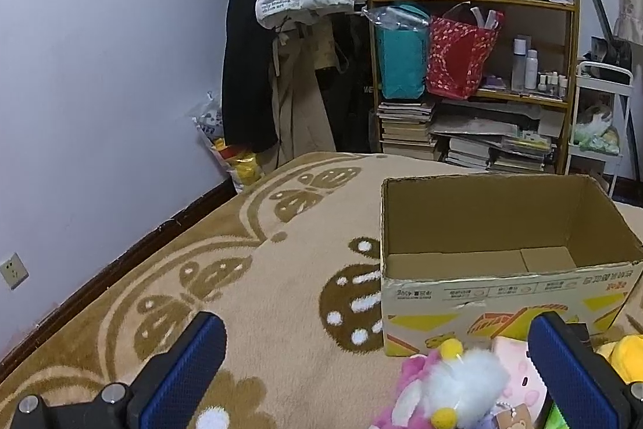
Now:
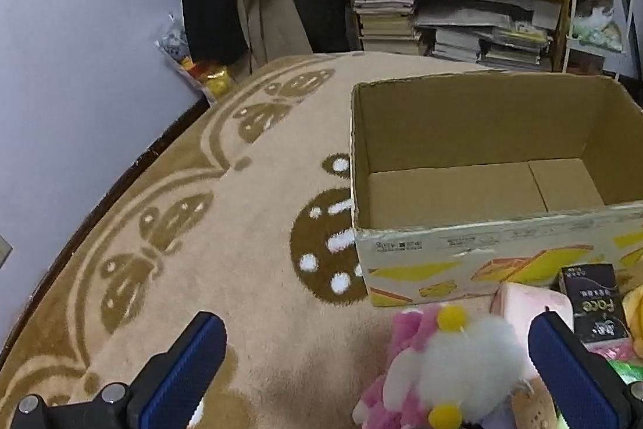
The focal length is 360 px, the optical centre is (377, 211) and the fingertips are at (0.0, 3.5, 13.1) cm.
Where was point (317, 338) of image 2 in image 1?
[337, 378]
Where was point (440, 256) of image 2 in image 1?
[444, 307]
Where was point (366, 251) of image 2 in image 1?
[389, 298]
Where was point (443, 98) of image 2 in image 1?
[453, 194]
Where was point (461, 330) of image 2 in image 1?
[458, 357]
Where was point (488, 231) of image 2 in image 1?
[480, 286]
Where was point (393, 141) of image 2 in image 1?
[410, 228]
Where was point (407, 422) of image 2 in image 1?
out of view
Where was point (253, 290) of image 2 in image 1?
[284, 337]
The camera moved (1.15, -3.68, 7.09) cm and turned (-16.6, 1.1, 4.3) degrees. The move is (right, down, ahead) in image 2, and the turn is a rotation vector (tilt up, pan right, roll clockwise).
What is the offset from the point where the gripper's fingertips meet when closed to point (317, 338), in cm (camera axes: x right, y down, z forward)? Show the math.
In image 1: (337, 378)
Lens distortion: too large to triangulate
Estimated depth ~ 26.5 cm
Right of the camera ~ -4.7 cm
Down from the camera ~ 9.9 cm
From the fingertips = (right, down, depth) - fingertips = (-4.7, 9.9, 26.5) - (0.0, 3.5, 13.1) = (-4.7, 6.4, 13.4) cm
Would the fingertips close on that exact spot? no
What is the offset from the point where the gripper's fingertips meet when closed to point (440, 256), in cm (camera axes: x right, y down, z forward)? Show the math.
In image 1: (444, 307)
Lens distortion: small
With the camera's turn undone = (444, 307) rotated by (16.6, -1.1, -4.3) degrees = (438, 196)
Shift in y = 196 - 256 = -60 px
Pixels from centre = 196 - 211 = -15 px
Depth = (focal length * move down - pixels from centre * move ahead) / shift = (360 * (-3.68) - (-15) * 7.09) / (-60) = (-1324.8 - (-106.35)) / (-60) = -1218.45 / (-60) = 20.3 cm
Right of the camera = (x - centre x) * depth / focal length = (440 - 377) * 20.3 / 360 = 3.6 cm
Down from the camera = (y - centre y) * depth / focal length = (256 - 211) * 20.3 / 360 = 2.5 cm
From the fingertips = (right, down, depth) - fingertips = (3.6, 2.5, 20.3) - (0.0, 3.5, 13.1) = (3.6, -1.0, 7.2) cm
Would the fingertips close on that exact spot? no
